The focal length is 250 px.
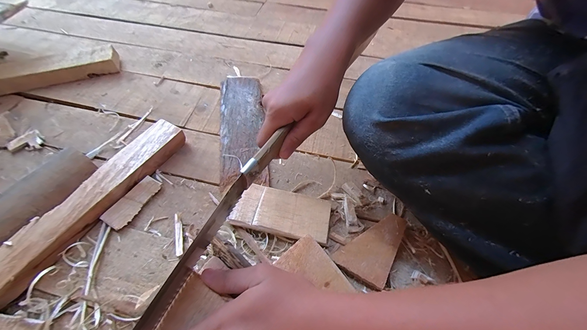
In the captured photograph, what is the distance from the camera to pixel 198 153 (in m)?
0.40

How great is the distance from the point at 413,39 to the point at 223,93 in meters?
0.48

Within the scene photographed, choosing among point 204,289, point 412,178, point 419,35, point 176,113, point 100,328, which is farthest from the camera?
point 419,35

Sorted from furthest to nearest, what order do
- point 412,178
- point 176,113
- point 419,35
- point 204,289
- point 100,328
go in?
point 419,35 → point 176,113 → point 100,328 → point 412,178 → point 204,289

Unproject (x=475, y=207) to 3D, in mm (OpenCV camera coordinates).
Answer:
(166, 38, 225)

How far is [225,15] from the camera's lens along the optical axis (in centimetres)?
64.8

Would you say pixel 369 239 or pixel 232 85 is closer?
pixel 369 239

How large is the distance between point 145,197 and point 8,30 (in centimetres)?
64.5

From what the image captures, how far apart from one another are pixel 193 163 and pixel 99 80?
0.30 meters

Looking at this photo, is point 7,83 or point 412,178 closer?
point 412,178

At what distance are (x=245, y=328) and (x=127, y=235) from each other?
241 mm

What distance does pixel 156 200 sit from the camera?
1.167 feet

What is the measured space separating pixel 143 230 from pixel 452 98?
0.39 meters

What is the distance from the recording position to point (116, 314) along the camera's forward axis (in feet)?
0.90

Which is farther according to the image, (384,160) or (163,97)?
(163,97)

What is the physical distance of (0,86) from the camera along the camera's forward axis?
46.2 centimetres

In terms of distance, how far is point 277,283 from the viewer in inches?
7.51

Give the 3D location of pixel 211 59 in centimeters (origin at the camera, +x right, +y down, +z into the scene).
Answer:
(-17.7, -22.9, 53.6)

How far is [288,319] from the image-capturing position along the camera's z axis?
171mm

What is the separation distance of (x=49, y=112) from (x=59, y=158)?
0.16 meters

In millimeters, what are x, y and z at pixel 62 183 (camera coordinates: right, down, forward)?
(-321, 25, 343)

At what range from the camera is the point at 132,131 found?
0.42 metres

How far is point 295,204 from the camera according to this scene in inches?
13.16
